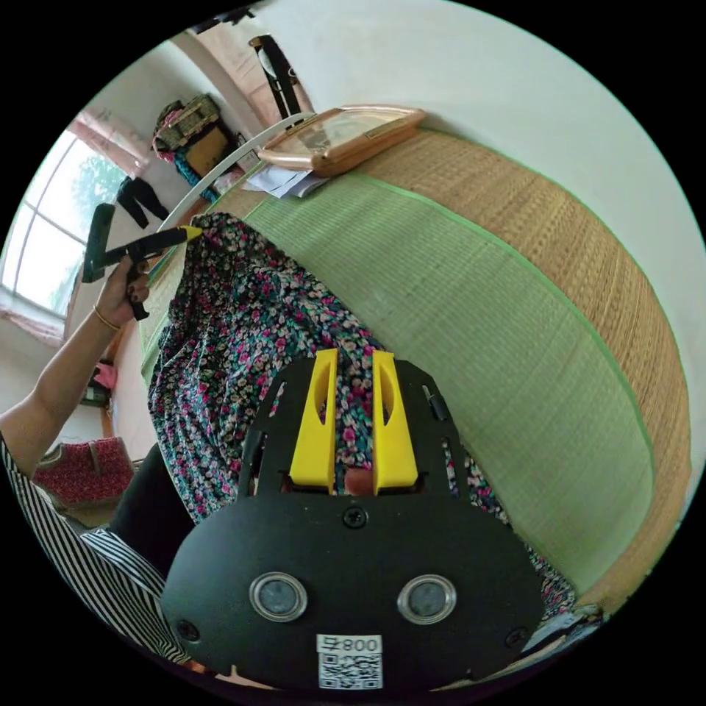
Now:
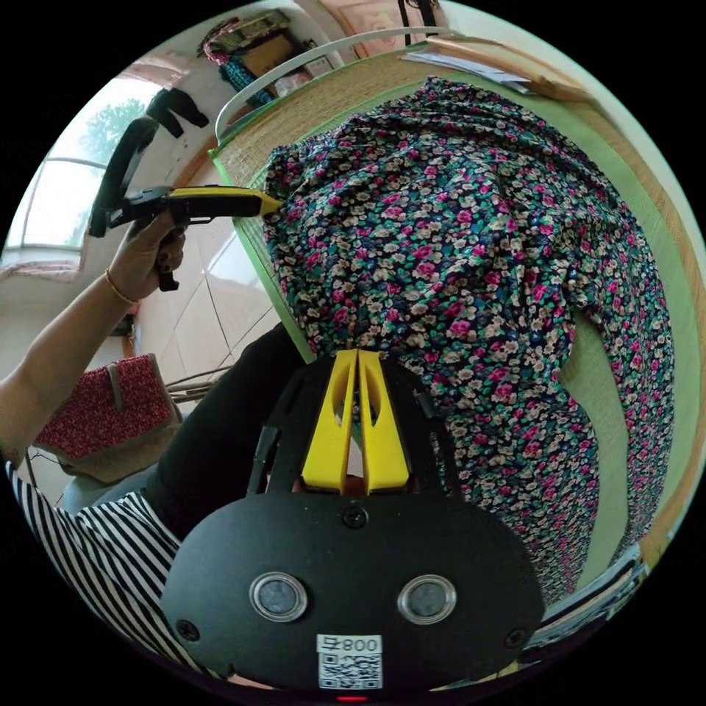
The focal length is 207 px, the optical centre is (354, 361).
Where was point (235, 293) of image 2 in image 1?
hidden
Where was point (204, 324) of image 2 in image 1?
hidden
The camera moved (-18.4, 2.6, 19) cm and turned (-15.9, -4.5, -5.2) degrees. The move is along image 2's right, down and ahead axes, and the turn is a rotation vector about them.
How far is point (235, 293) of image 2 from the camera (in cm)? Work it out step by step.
Same point in image 1: hidden, so can't triangulate
Depth ≈ 77.5 cm
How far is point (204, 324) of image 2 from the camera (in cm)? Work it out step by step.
Same point in image 1: hidden, so can't triangulate
Depth ≈ 88.5 cm
